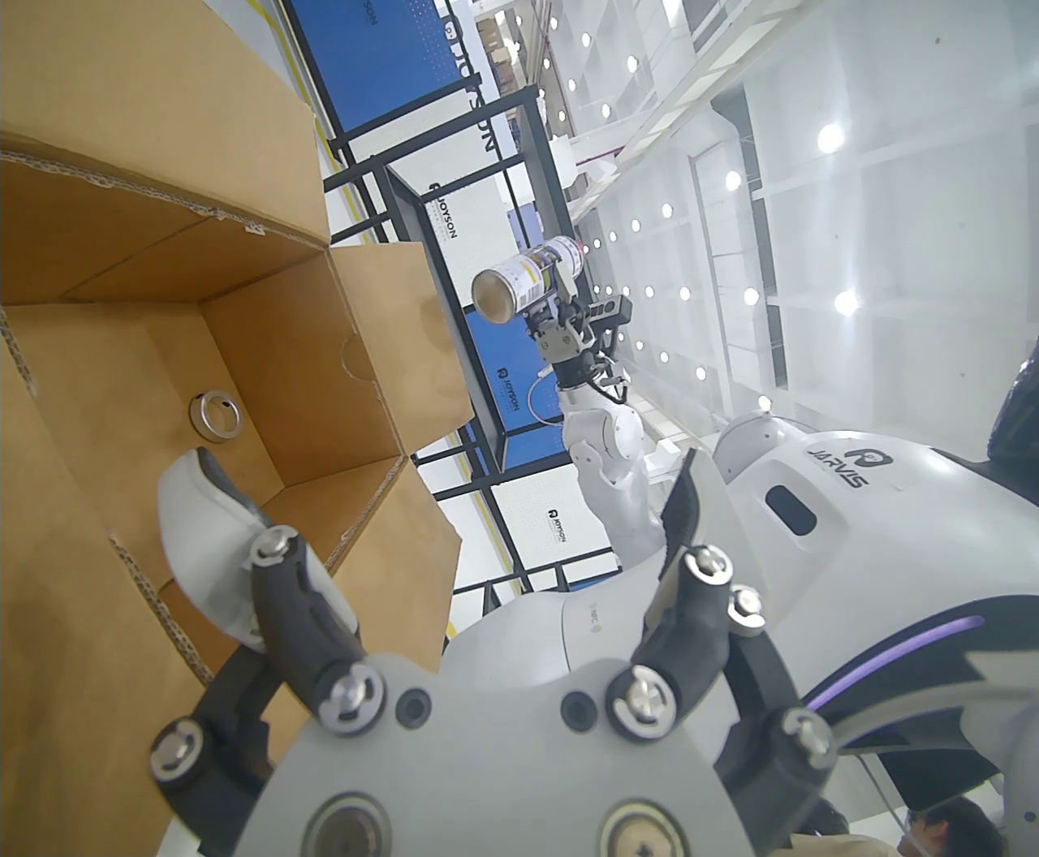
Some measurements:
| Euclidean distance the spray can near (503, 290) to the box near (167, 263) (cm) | 30.4 |
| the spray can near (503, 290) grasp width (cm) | 5.7 |
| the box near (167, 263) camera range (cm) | 27.2 |
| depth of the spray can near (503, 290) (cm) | 44.0 |
